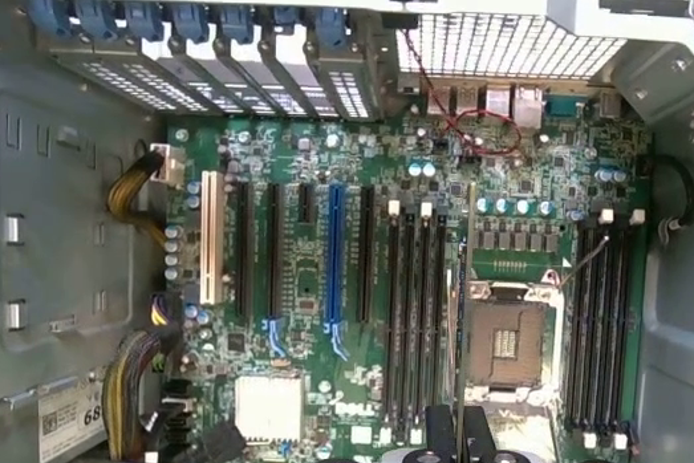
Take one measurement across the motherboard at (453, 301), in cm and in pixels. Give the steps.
True size ~ 31.1 cm
Edges: (180, 316), (641, 291)
Size in the image = sqrt((641 - 180)**2 + (316 - 291)**2) = 462 px
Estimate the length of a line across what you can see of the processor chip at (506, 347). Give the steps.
True size ~ 5.7 cm
Edges: (505, 387), (508, 303)
Size in the image = sqrt((508 - 505)**2 + (387 - 303)**2) = 84 px
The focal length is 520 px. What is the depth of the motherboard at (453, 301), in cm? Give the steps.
Distance from the camera = focal length * true size / size in the image = 520 * 31.1 / 462 = 35.0 cm
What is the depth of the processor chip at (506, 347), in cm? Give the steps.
Distance from the camera = focal length * true size / size in the image = 520 * 5.7 / 84 = 35.3 cm
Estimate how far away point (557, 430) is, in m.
0.36
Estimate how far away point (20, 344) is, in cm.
23.7
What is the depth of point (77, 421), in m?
0.28
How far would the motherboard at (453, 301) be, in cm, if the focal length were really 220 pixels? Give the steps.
Distance from the camera = focal length * true size / size in the image = 220 * 31.1 / 462 = 14.8 cm
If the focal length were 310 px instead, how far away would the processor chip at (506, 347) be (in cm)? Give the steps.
Distance from the camera = focal length * true size / size in the image = 310 * 5.7 / 84 = 21.0 cm
